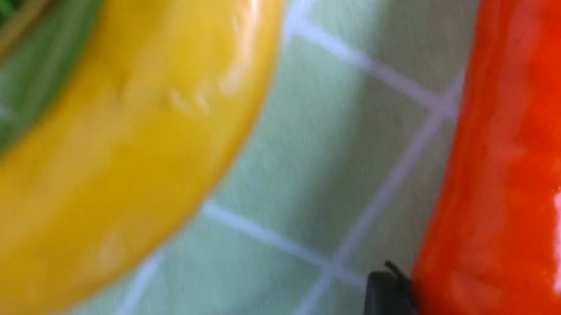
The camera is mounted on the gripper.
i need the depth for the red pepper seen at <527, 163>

around 10 cm

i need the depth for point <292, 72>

around 14 cm

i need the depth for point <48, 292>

around 11 cm

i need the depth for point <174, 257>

around 14 cm

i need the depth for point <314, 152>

around 14 cm

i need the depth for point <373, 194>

around 14 cm

